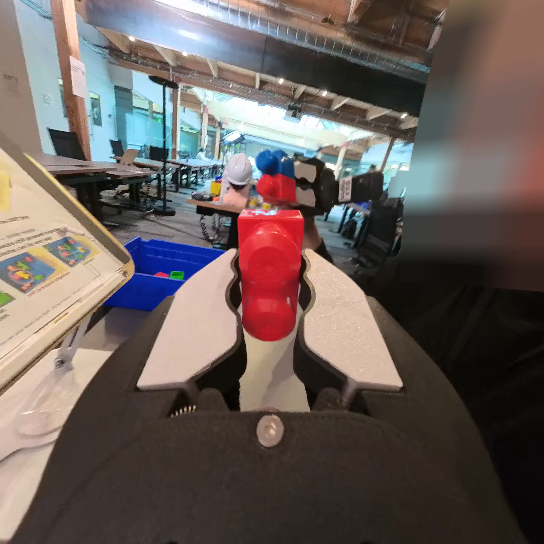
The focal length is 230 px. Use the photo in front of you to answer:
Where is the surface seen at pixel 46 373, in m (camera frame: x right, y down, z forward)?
(-0.347, 0.155, 0.351)

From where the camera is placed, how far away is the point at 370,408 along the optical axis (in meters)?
0.057

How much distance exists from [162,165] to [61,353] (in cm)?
448.9

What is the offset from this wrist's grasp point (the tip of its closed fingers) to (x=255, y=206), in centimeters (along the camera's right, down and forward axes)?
(-14.5, -55.1, 182.9)

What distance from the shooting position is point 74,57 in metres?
3.114

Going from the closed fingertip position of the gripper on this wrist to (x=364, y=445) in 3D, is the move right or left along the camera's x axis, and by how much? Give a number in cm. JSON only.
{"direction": "right", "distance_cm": 1.9}

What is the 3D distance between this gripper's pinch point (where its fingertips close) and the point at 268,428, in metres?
0.102

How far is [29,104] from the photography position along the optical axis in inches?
184.73

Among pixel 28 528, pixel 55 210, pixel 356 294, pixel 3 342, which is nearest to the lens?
pixel 28 528

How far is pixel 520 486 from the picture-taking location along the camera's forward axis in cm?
23.8

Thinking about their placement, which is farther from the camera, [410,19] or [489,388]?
[410,19]

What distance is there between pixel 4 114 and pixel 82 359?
7522 mm

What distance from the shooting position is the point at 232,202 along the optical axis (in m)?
1.829

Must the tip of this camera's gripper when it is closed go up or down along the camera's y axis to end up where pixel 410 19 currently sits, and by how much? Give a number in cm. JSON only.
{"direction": "up", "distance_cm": 338.3}

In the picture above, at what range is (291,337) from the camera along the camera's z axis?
1.782ft

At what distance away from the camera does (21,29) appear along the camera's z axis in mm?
4225

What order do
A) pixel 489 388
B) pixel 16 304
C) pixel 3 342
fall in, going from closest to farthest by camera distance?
pixel 3 342 < pixel 16 304 < pixel 489 388

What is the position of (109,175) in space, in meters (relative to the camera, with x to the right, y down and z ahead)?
(-1.867, -1.110, 2.618)

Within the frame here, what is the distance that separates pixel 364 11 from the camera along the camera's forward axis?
283.7cm

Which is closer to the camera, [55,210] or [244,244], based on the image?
[244,244]

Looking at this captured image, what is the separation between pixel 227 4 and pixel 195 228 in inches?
108.56

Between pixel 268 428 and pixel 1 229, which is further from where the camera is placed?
pixel 1 229

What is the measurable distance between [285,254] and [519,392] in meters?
0.343

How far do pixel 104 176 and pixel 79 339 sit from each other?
9.422 ft

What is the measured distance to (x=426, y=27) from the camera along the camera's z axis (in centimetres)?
312.2

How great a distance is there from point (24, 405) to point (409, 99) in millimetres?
5166

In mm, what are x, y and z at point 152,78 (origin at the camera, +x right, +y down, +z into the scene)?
(-1641, -2665, 3136)
